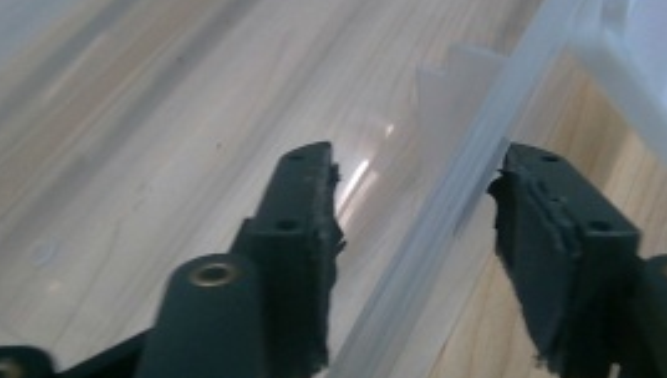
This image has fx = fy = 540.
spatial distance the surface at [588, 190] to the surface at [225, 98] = 7.2 inches
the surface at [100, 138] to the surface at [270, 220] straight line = 7.2 inches
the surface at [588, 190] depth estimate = 3.4 inches
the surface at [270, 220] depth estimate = 3.3 inches
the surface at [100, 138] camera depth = 9.5 inches
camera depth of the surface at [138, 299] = 7.7 inches
